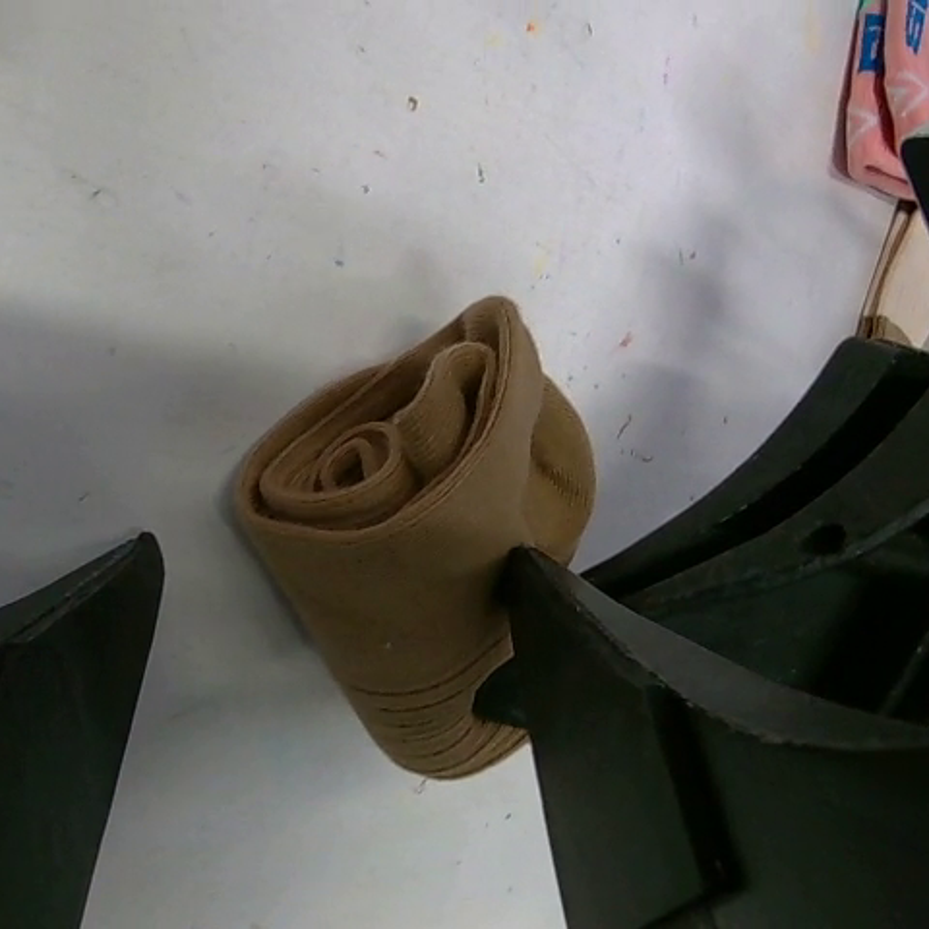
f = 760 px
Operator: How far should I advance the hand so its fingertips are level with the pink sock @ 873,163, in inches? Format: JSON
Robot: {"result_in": 7.3}
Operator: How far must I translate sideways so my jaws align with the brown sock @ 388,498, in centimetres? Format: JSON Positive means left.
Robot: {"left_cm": -1.1}
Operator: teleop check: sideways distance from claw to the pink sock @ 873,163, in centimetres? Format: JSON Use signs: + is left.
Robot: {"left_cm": -19.4}
